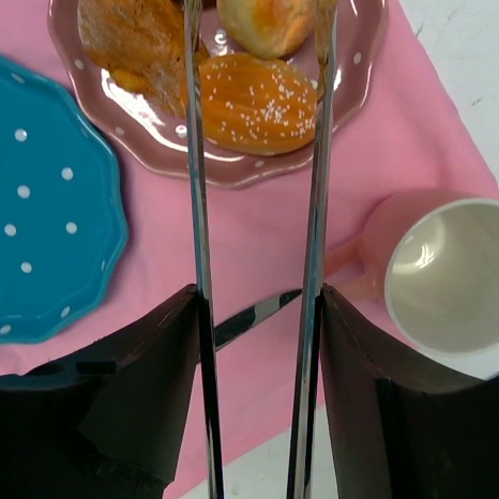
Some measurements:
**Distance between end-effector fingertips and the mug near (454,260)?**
7.3 in away.

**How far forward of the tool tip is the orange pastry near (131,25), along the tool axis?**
About 6.4 in along the axis.

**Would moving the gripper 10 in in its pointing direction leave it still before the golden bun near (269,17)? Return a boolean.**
false

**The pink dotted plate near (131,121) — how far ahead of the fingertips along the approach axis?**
Estimated 5.9 in.

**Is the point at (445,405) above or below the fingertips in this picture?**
The point at (445,405) appears below the fingertips in the picture.

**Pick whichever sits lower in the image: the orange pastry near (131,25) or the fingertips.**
In the image, the fingertips appear lower than the orange pastry near (131,25).

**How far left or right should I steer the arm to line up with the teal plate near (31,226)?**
Looks like 6.4 in left.

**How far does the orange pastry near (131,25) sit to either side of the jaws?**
Close to 3.1 in left.

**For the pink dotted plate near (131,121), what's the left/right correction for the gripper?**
3.5 in left to line up with the pink dotted plate near (131,121).

